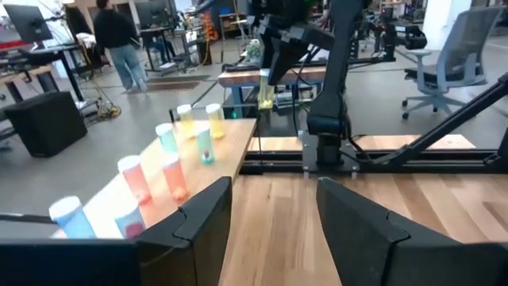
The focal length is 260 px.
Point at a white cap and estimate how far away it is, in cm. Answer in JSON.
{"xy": [67, 203], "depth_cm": 26.0}
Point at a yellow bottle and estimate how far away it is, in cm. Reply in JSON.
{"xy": [267, 90], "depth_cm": 40.0}
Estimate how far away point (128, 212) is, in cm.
23.9
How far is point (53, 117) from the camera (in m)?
2.777
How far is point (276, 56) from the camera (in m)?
0.376
